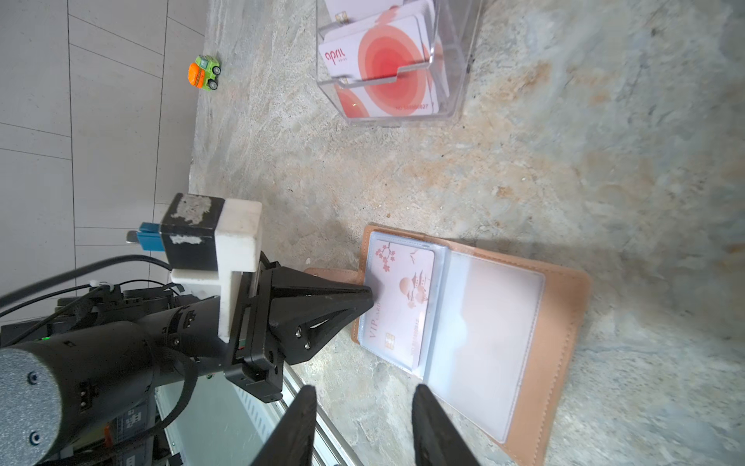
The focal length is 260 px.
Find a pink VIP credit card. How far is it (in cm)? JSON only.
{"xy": [399, 266], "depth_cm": 20.8}
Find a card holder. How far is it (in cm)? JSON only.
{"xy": [521, 340], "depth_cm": 15.7}
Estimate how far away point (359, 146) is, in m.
0.244
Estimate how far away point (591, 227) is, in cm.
13.9
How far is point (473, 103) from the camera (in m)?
0.176
